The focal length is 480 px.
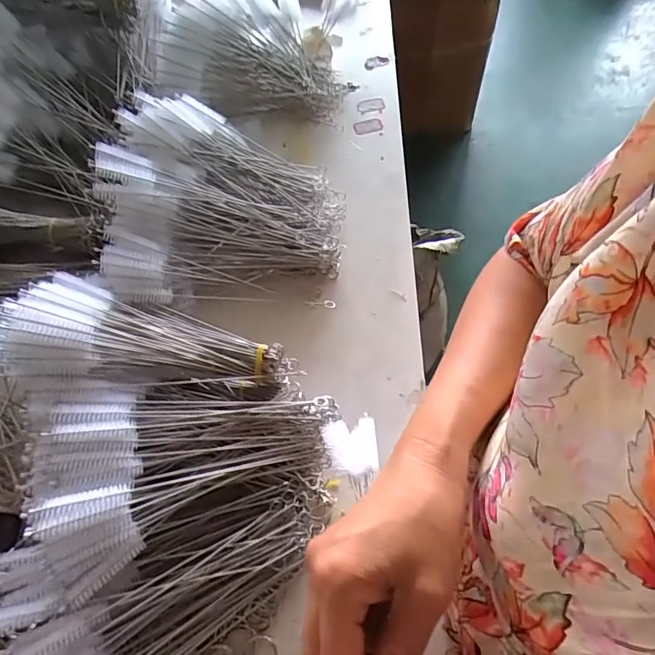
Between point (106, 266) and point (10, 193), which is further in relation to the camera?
point (10, 193)

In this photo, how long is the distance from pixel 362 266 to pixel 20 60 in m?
0.440

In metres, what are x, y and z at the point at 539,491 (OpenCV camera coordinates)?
(0.095, 0.073, 0.214)

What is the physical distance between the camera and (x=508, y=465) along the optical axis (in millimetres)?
235

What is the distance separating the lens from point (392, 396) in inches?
16.95

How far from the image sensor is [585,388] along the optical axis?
20.3 centimetres

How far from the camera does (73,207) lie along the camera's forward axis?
505 mm

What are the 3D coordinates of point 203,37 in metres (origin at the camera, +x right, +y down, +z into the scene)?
(-0.147, -0.345, 0.561)

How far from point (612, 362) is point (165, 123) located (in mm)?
439

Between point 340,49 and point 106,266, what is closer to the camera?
point 106,266

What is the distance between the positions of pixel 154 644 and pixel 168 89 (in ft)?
1.839

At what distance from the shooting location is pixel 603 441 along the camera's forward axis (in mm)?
195

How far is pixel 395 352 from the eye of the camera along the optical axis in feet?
1.484

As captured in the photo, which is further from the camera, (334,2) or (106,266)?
(334,2)

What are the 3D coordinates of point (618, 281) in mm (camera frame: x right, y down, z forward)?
(117, -19, 191)

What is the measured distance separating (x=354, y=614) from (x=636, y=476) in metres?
0.130

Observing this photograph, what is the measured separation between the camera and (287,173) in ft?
1.698

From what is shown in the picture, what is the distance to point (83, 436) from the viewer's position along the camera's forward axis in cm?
32.2

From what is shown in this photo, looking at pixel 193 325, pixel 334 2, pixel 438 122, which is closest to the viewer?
pixel 193 325

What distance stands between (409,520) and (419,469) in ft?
0.091

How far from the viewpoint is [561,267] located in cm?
27.6

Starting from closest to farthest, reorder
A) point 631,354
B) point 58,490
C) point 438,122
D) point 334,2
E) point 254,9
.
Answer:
point 631,354 < point 58,490 < point 254,9 < point 334,2 < point 438,122

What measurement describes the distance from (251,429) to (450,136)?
137.1cm
